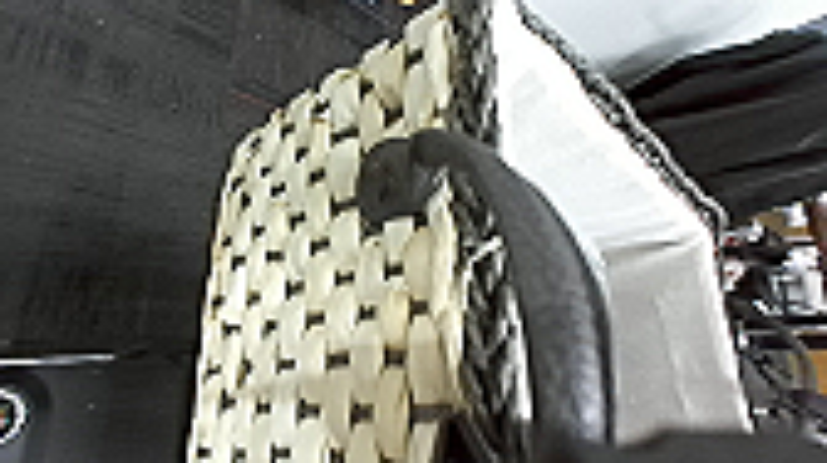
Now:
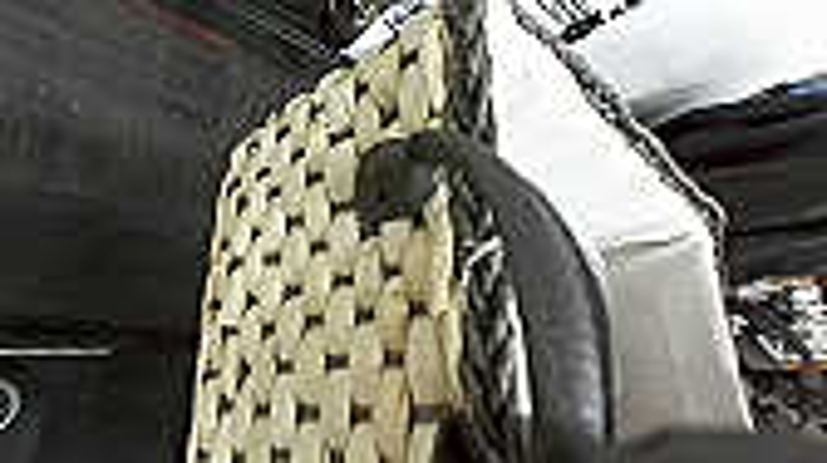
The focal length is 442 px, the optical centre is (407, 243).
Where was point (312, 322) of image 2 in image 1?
moved
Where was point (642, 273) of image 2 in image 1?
[644, 272]
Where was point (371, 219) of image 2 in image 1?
moved
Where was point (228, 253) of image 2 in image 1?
moved
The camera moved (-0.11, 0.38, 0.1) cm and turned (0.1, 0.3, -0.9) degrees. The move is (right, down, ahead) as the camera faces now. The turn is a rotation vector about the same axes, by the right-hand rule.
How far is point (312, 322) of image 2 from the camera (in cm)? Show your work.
In image 1: it moved, so can't triangulate
Depth: about 17.6 cm
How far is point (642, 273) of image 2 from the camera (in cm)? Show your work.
In image 1: (644, 272)
Lens distortion: small
With the camera's turn undone = (644, 272) rotated by (-0.1, -0.3, 0.9) degrees = (641, 276)
Shift in y = 276 - 273 = 3 px, too small to triangulate
Depth: about 40.6 cm
